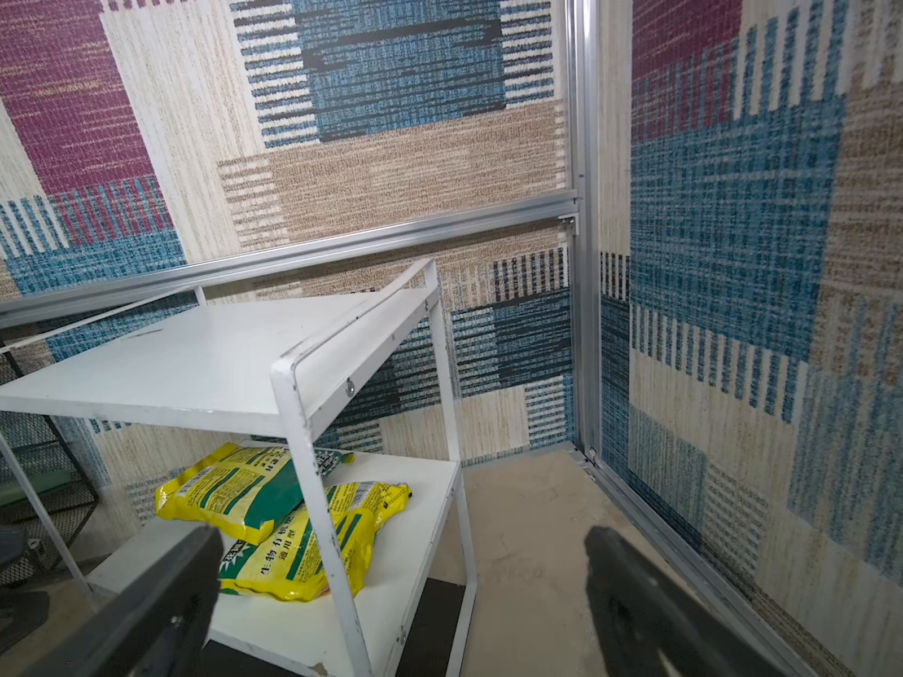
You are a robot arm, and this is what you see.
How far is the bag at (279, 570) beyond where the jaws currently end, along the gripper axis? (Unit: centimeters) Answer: about 12.2 centimeters
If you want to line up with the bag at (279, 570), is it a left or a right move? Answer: left
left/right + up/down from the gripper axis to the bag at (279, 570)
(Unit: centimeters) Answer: 9.6 centimeters to the left; 19.2 centimeters down
